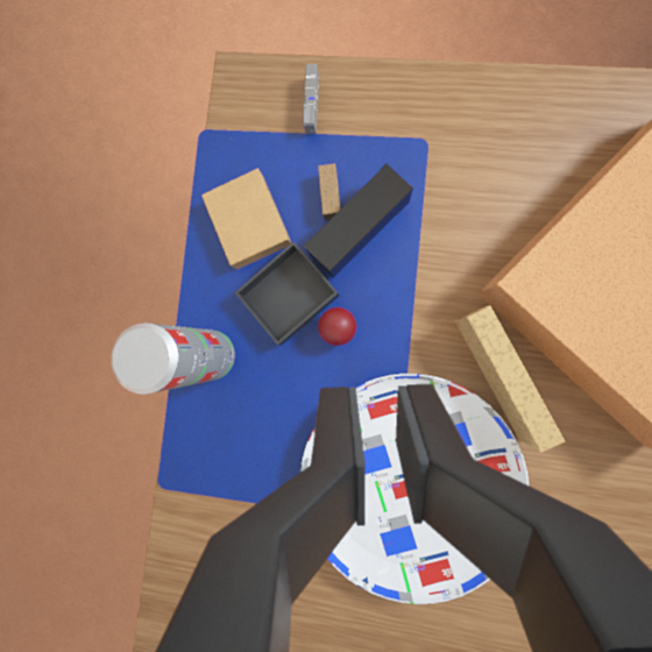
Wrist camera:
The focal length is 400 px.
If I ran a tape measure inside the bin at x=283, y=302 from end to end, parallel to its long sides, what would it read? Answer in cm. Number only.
7
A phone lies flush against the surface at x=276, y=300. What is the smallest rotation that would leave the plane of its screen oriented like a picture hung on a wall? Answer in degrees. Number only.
90
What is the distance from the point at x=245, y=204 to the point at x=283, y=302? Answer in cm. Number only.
11
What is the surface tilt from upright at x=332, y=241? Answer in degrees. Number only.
90
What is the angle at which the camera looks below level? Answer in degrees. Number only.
83
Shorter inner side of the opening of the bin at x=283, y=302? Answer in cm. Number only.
6
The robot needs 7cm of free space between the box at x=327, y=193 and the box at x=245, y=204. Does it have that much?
nope
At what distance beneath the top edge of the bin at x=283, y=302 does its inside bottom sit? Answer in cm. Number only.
2
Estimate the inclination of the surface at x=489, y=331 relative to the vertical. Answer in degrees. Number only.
90
